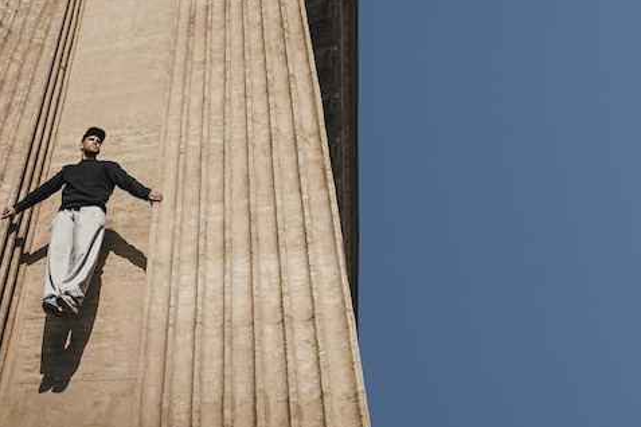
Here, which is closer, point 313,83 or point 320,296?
point 320,296

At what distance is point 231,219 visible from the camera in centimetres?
585

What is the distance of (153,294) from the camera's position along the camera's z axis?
5618mm

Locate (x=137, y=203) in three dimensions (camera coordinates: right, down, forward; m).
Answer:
(-2.07, -0.12, 6.81)

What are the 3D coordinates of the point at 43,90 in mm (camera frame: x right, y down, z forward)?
(-3463, -1537, 7450)

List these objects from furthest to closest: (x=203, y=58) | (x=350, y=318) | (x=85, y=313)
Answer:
1. (x=203, y=58)
2. (x=85, y=313)
3. (x=350, y=318)

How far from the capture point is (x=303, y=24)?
24.0 feet

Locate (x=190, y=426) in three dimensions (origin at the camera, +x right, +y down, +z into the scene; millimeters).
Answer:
(-1032, 1680, 4830)

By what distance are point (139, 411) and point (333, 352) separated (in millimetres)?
1667

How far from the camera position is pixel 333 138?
2309 cm

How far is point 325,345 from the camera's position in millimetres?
5005

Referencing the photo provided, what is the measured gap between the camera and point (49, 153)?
730cm

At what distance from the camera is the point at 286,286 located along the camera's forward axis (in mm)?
5337

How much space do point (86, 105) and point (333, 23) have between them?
12940 millimetres

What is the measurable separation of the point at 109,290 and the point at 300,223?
7.07 ft

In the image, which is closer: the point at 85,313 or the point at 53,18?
the point at 85,313

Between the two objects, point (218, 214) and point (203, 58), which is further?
point (203, 58)

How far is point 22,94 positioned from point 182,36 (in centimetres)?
211

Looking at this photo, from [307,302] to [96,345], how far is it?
2.21 meters

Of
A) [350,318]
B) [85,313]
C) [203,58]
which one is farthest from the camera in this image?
[203,58]

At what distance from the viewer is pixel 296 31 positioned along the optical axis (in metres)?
7.24

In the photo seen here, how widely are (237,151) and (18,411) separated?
3.24m

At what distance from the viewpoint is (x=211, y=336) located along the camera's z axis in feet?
17.1
